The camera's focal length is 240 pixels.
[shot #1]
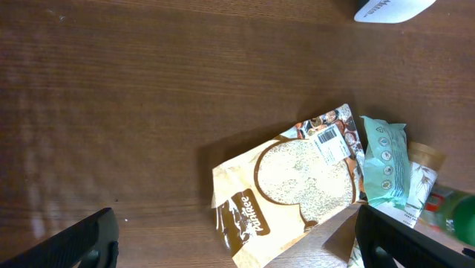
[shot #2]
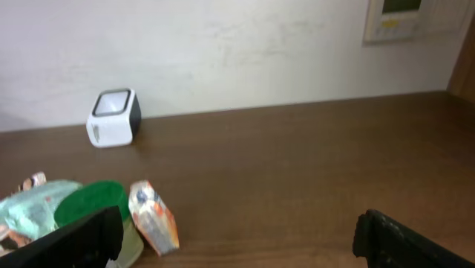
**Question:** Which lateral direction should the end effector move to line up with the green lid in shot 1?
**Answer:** right

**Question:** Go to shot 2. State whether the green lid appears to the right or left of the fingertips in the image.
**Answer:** left

